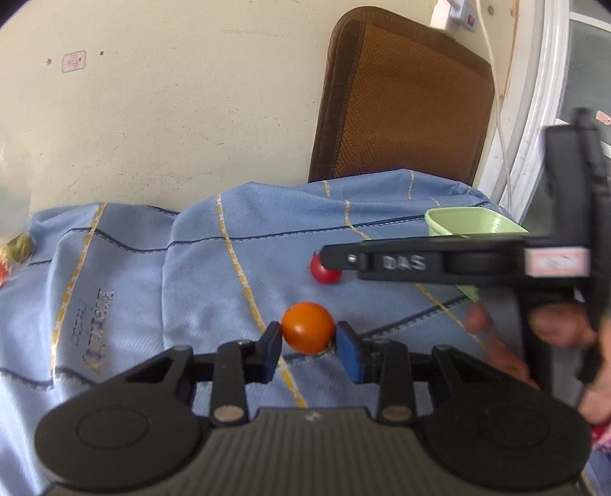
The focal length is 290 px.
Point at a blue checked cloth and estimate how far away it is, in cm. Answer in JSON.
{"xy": [117, 285], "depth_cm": 20.2}
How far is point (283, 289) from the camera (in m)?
0.229
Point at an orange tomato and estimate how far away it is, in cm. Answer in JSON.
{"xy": [308, 327], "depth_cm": 13.7}
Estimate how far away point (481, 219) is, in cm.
34.1
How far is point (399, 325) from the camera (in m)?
0.212
